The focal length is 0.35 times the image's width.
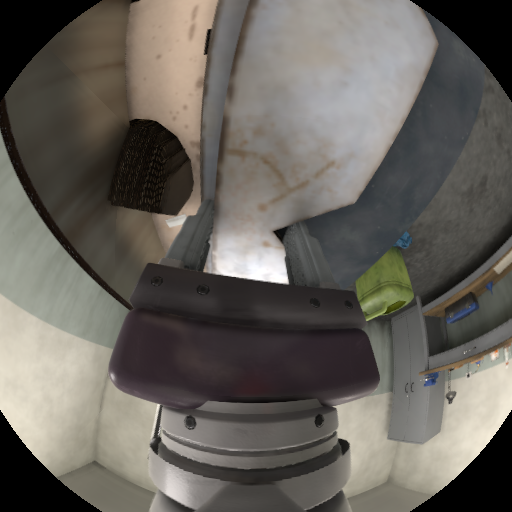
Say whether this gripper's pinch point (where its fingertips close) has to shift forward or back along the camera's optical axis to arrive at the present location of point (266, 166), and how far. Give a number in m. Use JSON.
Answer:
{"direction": "back", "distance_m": 0.050}

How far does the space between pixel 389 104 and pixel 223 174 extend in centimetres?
11.2

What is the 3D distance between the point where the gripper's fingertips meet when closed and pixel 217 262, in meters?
0.07

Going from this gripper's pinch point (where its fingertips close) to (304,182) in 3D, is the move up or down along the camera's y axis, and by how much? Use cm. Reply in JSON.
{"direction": "up", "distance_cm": 1.8}

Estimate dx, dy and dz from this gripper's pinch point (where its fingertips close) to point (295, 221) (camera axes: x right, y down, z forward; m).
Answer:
(0.034, 0.003, -0.016)

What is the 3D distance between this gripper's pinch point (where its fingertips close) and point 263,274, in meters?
0.07

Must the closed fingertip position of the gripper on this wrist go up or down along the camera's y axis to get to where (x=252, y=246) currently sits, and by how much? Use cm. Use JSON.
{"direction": "down", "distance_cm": 2.1}

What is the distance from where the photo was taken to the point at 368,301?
90.6cm

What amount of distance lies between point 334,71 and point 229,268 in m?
0.20

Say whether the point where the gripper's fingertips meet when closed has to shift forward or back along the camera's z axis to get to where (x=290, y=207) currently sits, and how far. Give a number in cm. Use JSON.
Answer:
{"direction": "back", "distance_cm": 2.6}

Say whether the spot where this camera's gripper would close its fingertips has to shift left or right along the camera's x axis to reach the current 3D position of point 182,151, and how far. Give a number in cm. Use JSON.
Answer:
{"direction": "left", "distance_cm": 5.6}

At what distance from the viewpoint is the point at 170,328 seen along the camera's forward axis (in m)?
0.05

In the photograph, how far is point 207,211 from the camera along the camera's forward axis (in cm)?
12.1

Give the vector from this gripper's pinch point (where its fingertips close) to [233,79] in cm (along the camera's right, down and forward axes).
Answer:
(-0.7, -5.8, -9.2)

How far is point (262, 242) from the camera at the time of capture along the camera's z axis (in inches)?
6.27

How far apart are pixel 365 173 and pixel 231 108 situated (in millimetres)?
89

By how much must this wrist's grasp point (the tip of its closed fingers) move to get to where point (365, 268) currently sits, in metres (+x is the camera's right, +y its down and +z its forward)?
(0.151, 0.046, 0.060)

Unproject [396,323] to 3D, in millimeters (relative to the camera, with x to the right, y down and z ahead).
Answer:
(1969, 946, 1856)

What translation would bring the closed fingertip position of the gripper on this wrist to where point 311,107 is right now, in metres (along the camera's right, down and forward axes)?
(0.032, -0.047, -0.083)

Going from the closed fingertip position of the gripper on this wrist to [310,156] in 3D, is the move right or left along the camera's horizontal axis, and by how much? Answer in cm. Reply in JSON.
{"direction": "right", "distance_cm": 3.6}
